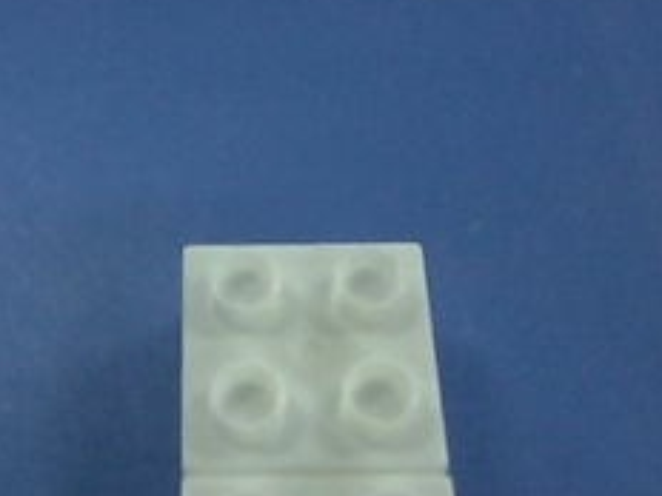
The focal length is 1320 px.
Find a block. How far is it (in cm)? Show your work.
Position in the image: (309, 337)
Edge pixels: (184, 359), (435, 359)
Size in the image = 435 − 184 = 251 px
True size ≈ 3.1 cm
Depth = focal length × true size ÷ size in the image = 1320 × 3.1 ÷ 251 = 16.3 cm
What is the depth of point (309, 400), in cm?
15.9
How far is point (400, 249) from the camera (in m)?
0.17
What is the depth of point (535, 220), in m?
0.20
